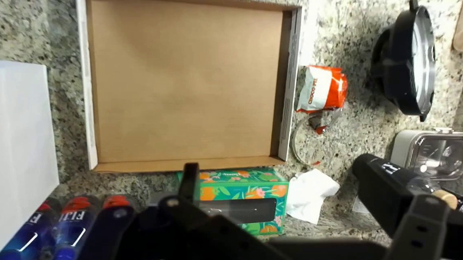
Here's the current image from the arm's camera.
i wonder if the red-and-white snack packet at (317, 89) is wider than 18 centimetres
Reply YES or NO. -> NO
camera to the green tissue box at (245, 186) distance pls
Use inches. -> Looks like 23.1 inches.
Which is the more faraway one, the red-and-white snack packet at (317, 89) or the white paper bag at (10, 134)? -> The red-and-white snack packet, I'd say.
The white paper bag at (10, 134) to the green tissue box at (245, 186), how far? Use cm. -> Around 38.9 centimetres.
